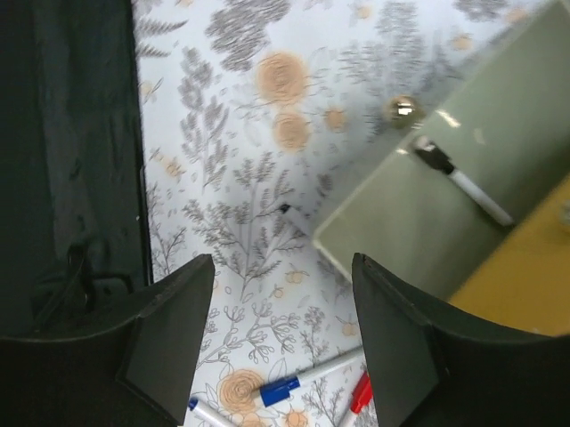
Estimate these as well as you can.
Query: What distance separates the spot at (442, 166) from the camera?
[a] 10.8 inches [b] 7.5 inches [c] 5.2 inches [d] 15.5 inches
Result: a
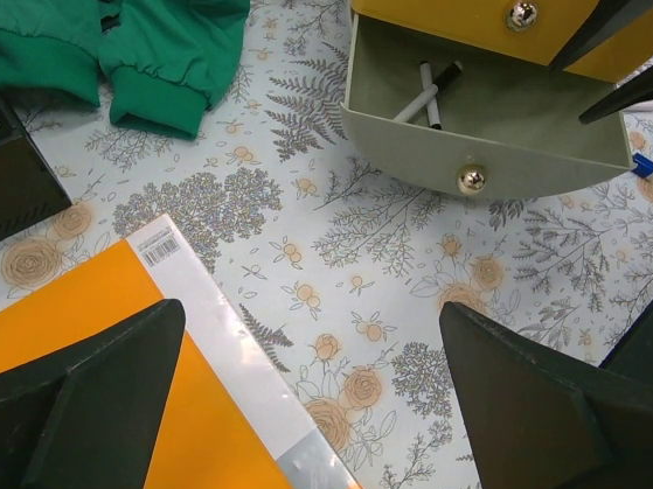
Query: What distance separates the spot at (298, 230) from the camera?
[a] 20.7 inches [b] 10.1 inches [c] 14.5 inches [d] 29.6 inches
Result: c
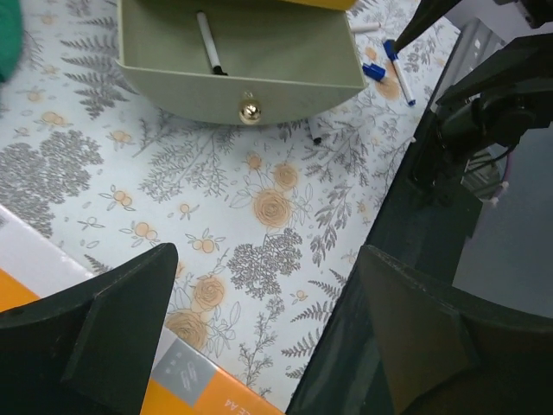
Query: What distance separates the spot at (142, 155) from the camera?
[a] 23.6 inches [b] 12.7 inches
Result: b
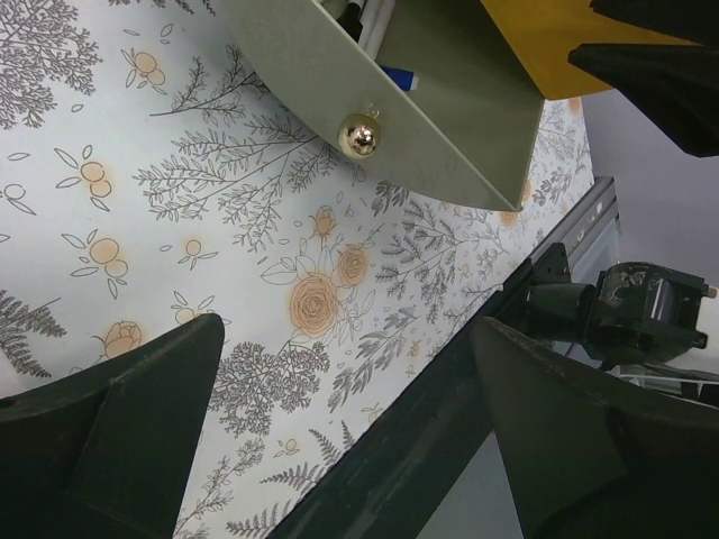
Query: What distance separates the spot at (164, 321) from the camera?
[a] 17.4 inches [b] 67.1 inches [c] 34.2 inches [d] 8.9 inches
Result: d
